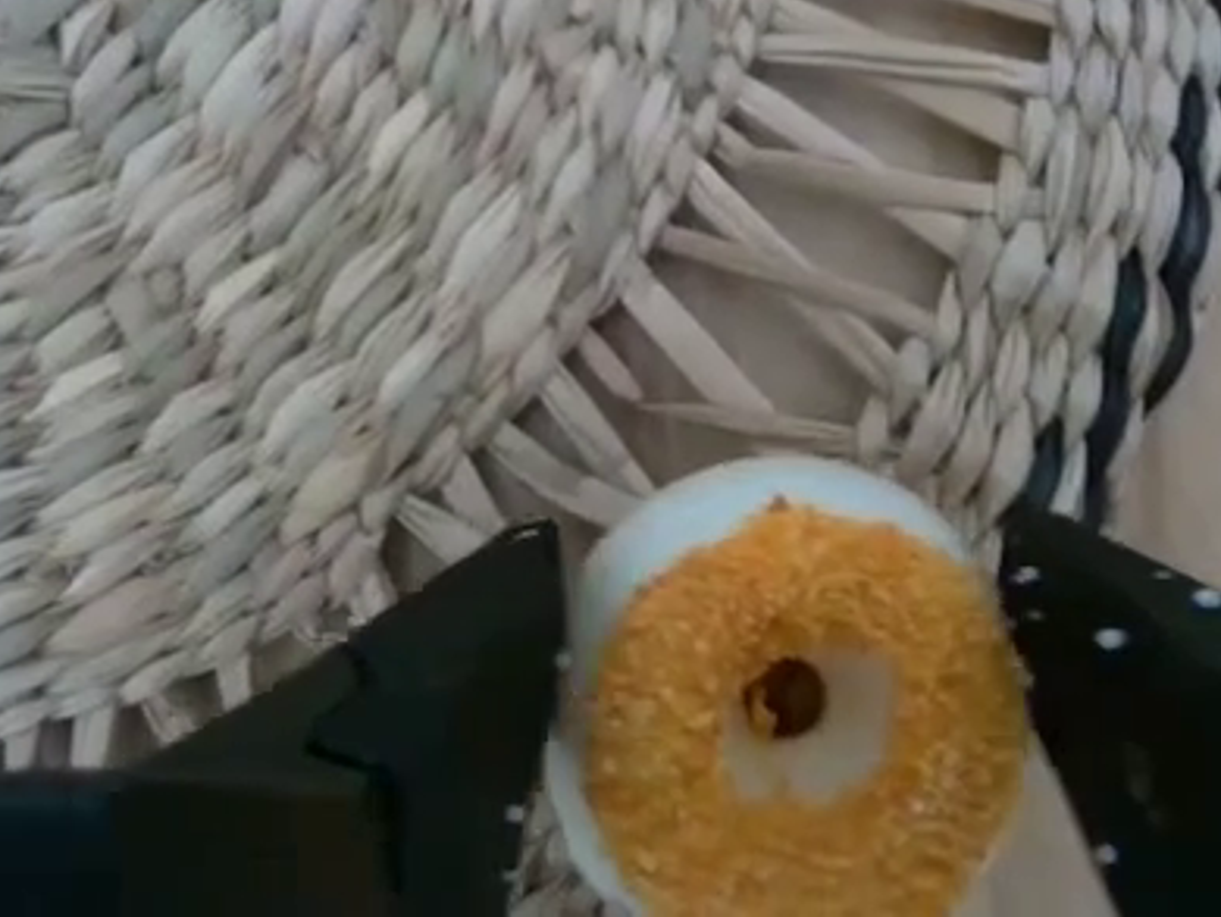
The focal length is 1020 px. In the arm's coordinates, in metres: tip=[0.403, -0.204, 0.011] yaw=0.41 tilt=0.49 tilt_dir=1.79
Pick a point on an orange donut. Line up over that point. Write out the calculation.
Orange donut: at (790, 699)
Where the gripper would land: (775, 542)
Gap right in the picture ≈ -0.001 m
Gap up in the picture ≈ -0.014 m
Picture right, in the arm's axes = (cos(yaw), sin(yaw)) = (cos(0.41), sin(0.41)) = (0.917, 0.399)
Picture up, in the arm's axes = (-sin(yaw), cos(yaw)) = (-0.399, 0.917)
Move = gap right × picture right + gap up × picture up = -0.001 × (0.917, 0.399) + (-0.014) × (-0.399, 0.917) = (0.005, -0.013) m
Target = tip + move = (0.403, -0.204) + (0.005, -0.013) = (0.408, -0.217) m
Distance to move = √(0.005² + (-0.013)²) = 0.014 m
Lined up already (within 0.02 m)? 0.014 < 0.02, so yes
